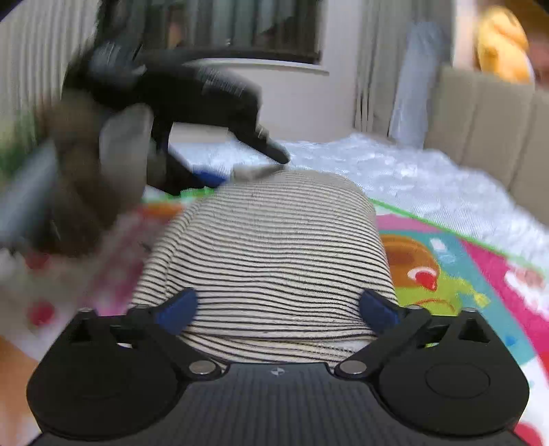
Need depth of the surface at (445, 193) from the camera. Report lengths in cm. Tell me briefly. It's roughly 41.2 cm from the lens.
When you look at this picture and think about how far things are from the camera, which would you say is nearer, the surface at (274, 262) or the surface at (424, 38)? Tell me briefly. Pretty sure it's the surface at (274, 262).
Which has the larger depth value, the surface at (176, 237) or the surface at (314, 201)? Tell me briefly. The surface at (314, 201) is further.
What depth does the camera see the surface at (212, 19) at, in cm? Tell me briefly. That's 103.6 cm.
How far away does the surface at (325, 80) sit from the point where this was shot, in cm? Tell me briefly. Estimated at 132.1 cm.
